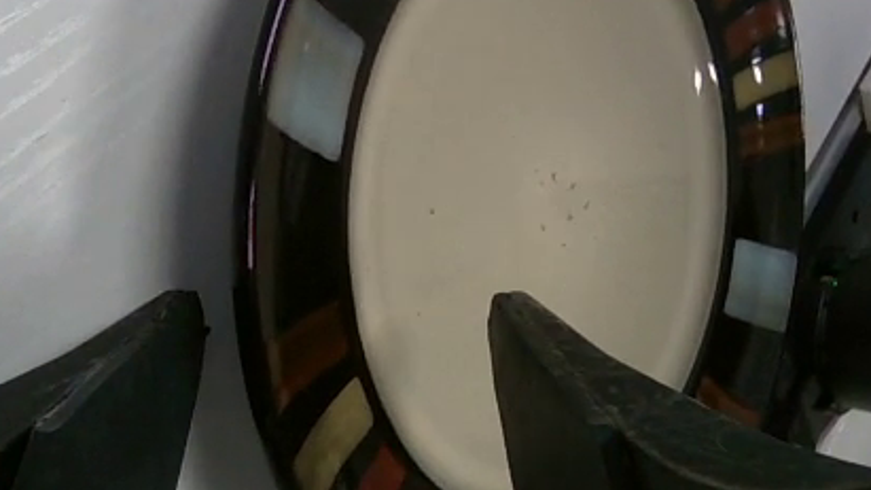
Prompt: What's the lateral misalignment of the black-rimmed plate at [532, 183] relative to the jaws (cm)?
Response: right: 4.7

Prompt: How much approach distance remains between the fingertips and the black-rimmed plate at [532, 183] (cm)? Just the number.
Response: 5.4

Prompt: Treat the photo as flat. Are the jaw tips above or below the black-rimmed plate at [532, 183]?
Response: below

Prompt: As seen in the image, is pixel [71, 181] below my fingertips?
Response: no

